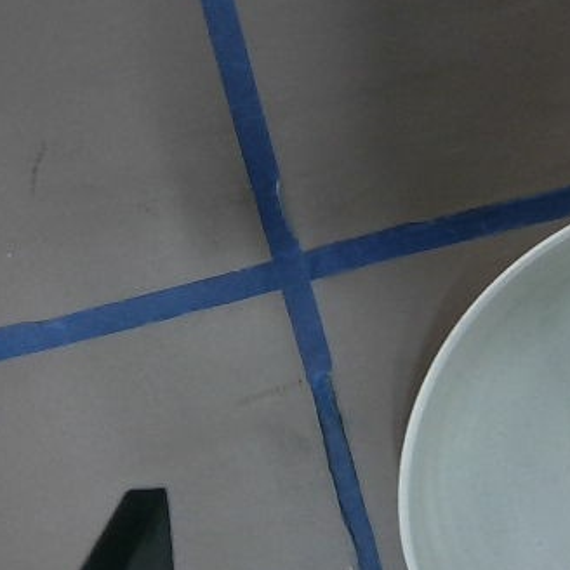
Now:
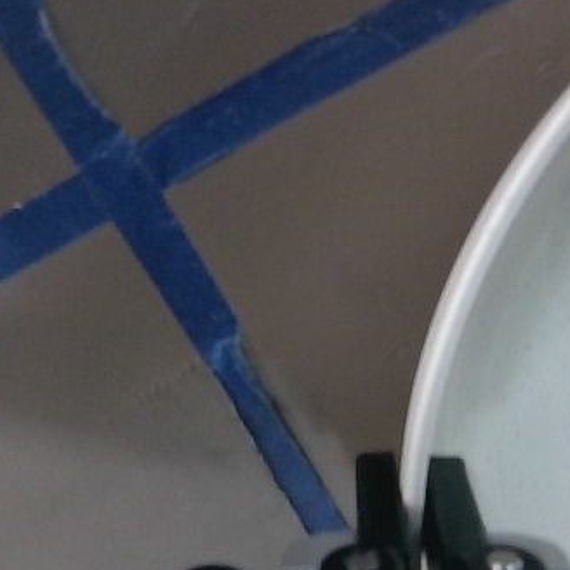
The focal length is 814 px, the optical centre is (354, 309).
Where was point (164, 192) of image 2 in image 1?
[311, 281]
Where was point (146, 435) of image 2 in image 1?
[263, 413]
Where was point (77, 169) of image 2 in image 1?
[270, 259]
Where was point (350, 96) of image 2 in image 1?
[423, 256]
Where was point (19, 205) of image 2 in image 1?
[237, 270]
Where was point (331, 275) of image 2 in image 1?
[389, 351]
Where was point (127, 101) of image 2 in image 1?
[306, 232]
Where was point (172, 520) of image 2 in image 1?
[263, 469]
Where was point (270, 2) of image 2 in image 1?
[392, 199]
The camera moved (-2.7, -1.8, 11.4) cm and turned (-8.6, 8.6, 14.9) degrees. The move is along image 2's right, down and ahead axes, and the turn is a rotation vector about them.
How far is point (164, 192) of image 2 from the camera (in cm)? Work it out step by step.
Match in image 1: (311, 281)
Lens distortion: small
Corrected for the turn = (311, 281) rotated by (8.6, -8.6, -14.9) degrees = (164, 185)
Shift in y = 185 - 192 = -7 px, too small to triangulate
Estimated depth ≈ 14.6 cm
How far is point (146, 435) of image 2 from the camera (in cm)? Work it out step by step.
Match in image 1: (263, 413)
Lens distortion: small
Corrected for the turn = (263, 413) rotated by (8.6, -8.6, -14.9) degrees = (154, 329)
Shift in y = 329 - 435 = -106 px
Pixels from centre = 329 - 309 = 20 px
Depth = (focal length × move down - pixels from centre × move ahead) / shift = (814 × (-1.8) - 20 × 11.4) / (-106) = (-1465.2 - 228) / (-106) = -1693.2 / (-106) = 16.0 cm
